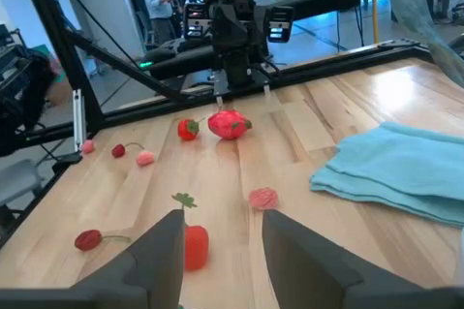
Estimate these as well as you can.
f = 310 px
Prompt: Which image direction, right or left, takes a centred tool away from the light blue cloth at <423, 171>?
Response: left

Prompt: If you stood opposite the camera facing the lens, which side is the light blue cloth at <423, 171> on, right or left?
Response: left

